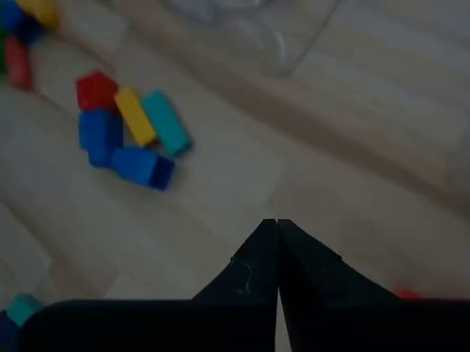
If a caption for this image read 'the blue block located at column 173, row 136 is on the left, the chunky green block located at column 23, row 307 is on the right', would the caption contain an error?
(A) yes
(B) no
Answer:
(A) yes
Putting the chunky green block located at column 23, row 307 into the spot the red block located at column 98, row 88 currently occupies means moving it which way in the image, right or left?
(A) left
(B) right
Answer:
(B) right
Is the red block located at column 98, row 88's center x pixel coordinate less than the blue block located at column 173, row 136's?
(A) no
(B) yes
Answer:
(B) yes
